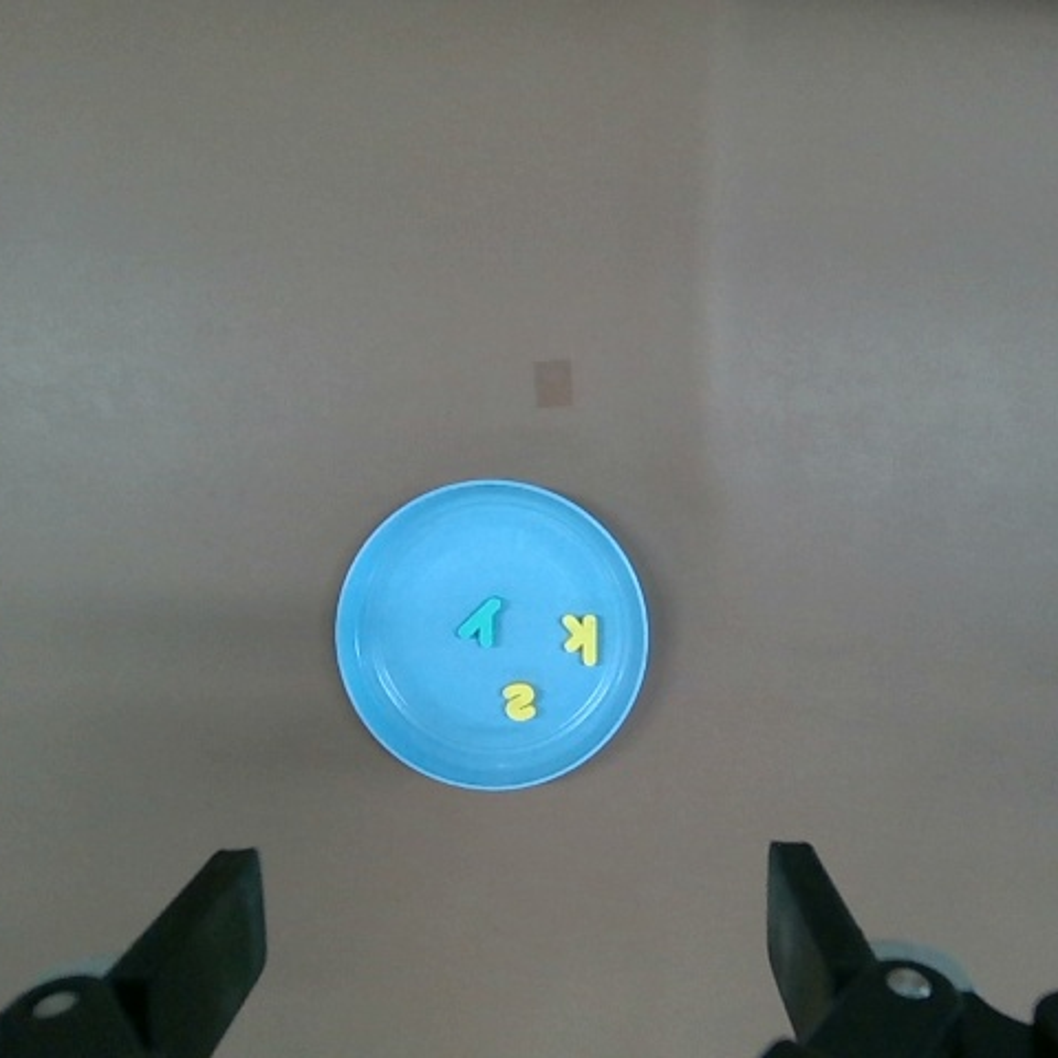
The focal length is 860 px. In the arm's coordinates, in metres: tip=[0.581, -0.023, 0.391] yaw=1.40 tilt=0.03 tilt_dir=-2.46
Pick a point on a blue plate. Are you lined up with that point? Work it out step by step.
Blue plate: at (461, 594)
Going straight down, the gripper lands at: (573, 593)
Gap right in the picture ~ -0.073 m
Gap up in the picture ~ 0.001 m
Picture right, in the arm's axes = (cos(yaw), sin(yaw)) = (cos(1.40), sin(1.40)) = (0.170, 0.985)
Picture up, in the arm's axes = (-sin(yaw), cos(yaw)) = (-0.985, 0.170)
Move = gap right * picture right + gap up * picture up = -0.073 * (0.170, 0.985) + 0.001 * (-0.985, 0.170) = (-0.013, -0.072) m
New position = tip + move = (0.581, -0.023) + (-0.013, -0.072) = (0.568, -0.095) m
Distance to move = sqrt((-0.013)**2 + (-0.072)**2) = 0.073 m
Lined up (within 0.02 m)? 0.073 >= 0.02, so no
